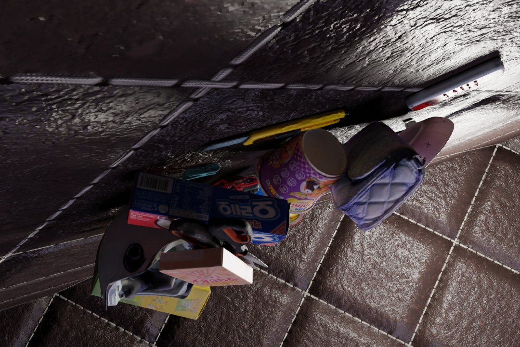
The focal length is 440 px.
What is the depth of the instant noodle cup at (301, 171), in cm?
64.5
